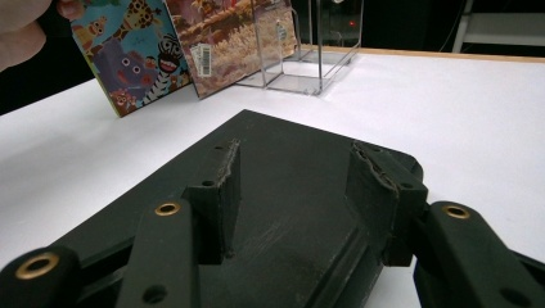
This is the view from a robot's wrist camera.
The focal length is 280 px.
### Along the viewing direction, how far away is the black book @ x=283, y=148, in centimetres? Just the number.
19.6

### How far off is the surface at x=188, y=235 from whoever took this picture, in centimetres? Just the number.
6.3

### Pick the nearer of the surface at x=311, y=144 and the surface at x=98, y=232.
surface at x=98, y=232

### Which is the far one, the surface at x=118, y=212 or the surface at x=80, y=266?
surface at x=118, y=212

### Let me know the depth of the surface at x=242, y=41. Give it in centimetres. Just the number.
38.1

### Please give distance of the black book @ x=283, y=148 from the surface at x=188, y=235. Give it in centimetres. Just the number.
13.8

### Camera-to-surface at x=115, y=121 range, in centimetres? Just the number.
35.5

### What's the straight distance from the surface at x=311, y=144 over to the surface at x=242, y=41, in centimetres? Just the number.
24.7

